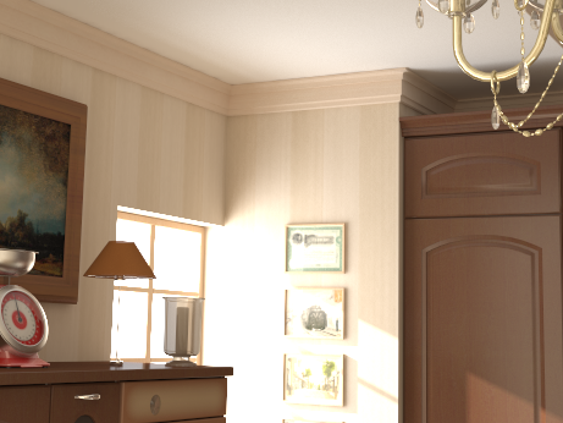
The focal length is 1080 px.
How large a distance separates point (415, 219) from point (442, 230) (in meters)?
0.12

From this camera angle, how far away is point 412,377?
4.17 m

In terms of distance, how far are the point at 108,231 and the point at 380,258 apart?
1081mm

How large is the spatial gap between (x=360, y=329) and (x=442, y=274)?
38 centimetres

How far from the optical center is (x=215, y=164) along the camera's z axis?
453 cm

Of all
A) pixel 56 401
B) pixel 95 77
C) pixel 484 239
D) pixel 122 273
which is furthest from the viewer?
pixel 484 239

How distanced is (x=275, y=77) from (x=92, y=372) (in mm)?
1866

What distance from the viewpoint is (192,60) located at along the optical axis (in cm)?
418

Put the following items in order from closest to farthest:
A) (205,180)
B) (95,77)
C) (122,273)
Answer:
(122,273) < (95,77) < (205,180)

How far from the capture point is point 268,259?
4472 mm

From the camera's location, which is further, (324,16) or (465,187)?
(465,187)

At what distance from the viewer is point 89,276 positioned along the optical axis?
350cm

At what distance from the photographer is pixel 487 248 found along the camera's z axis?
409 centimetres

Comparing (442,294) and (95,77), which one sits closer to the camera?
(95,77)

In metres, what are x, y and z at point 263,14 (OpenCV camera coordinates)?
(-0.06, -0.65, 3.55)

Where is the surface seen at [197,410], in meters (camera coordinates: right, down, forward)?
(-0.27, 0.62, 3.44)

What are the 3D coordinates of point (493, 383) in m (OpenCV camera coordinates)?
(0.77, 0.62, 4.03)

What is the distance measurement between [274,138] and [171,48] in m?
0.71

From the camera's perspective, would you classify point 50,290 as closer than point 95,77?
Yes

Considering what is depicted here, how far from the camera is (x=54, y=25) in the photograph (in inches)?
141

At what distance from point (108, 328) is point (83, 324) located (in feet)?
0.47

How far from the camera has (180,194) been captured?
4.29m

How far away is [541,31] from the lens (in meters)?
1.32
